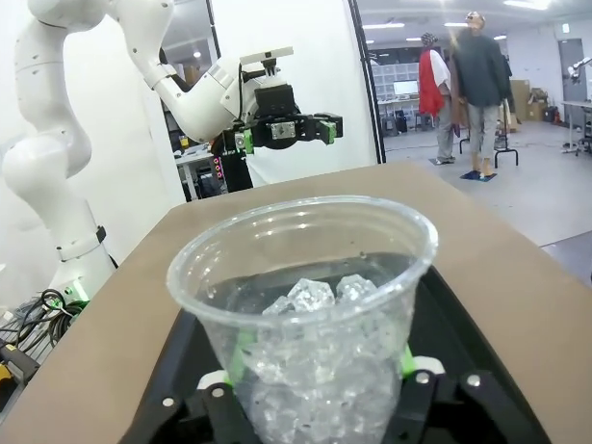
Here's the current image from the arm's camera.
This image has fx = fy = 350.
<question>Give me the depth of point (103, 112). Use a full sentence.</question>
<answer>The range from the camera to point (103, 112) is 143cm.</answer>
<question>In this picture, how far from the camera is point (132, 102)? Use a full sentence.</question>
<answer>The distance from the camera to point (132, 102) is 144cm.</answer>
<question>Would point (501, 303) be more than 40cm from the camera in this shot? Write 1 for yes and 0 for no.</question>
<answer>0</answer>
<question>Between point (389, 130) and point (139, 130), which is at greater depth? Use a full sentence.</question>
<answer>Of the two, point (389, 130) and point (139, 130), the farther is point (389, 130).</answer>
